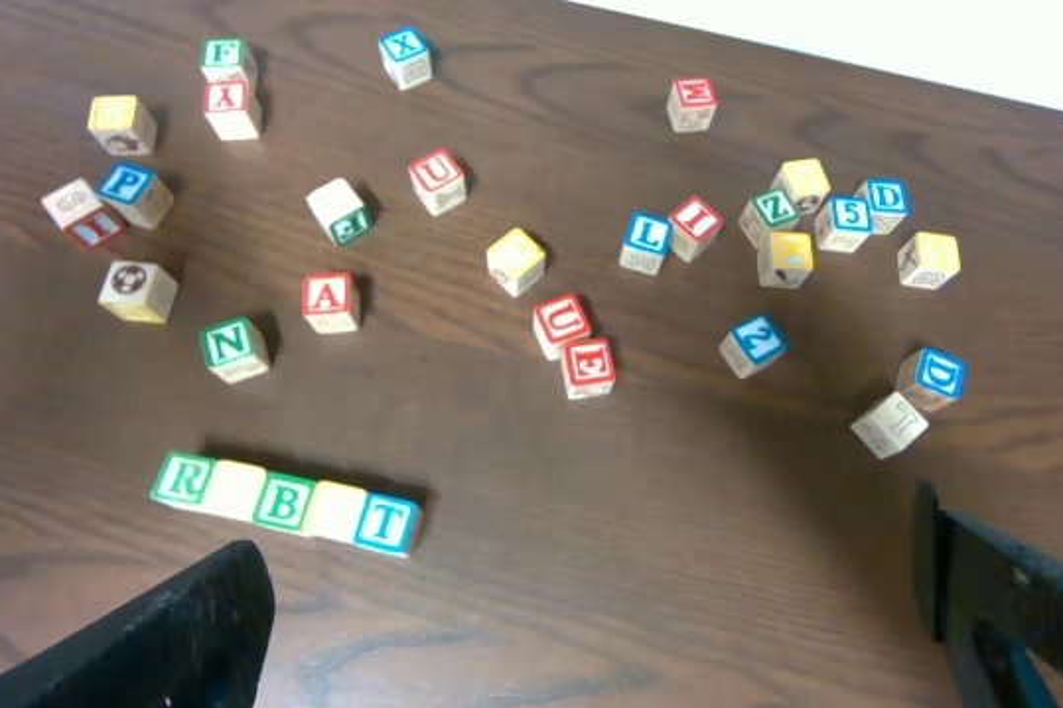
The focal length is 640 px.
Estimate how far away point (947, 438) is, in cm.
45.4
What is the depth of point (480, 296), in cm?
46.5
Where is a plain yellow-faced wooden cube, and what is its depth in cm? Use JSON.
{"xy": [336, 509], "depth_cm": 37.2}
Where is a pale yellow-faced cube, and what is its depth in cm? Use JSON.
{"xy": [927, 255], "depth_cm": 47.4}
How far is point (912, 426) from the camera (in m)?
0.420
